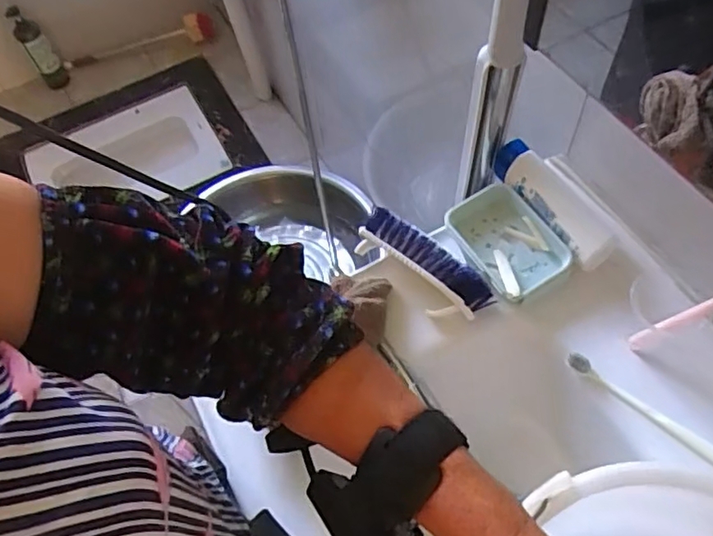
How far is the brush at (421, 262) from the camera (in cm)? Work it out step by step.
Edges: (369, 216), (486, 305)
Actual size across the line of sight: about 15.1 cm
Size in the image = sqrt((486 - 369)^2 + (305 - 216)^2) = 147 px
Focal length: about 590 px
Depth = focal length * actual size / size in the image = 590 * 15.1 / 147 = 60.6 cm
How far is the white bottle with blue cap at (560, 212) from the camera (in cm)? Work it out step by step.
Edges: (501, 147), (605, 260)
Actual size across the line of sight: about 16.2 cm
Size in the image = sqrt((605 - 501)^2 + (260 - 147)^2) = 154 px
Depth = focal length * actual size / size in the image = 590 * 16.2 / 154 = 62.1 cm
